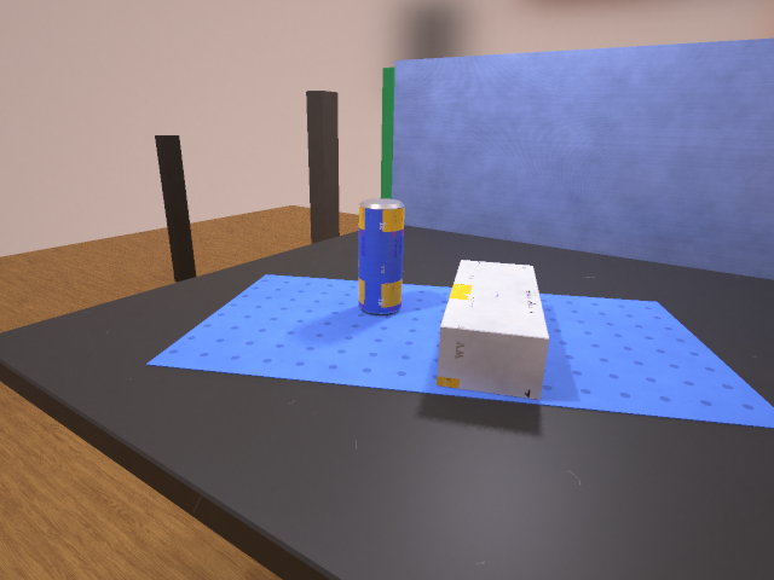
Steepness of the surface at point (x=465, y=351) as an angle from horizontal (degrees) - 90 deg
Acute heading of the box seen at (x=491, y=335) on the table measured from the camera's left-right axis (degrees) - 77 deg
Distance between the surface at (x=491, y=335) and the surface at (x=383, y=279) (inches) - 7 inches
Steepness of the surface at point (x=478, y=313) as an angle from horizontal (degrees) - 0 deg
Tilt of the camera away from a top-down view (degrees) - 70 deg
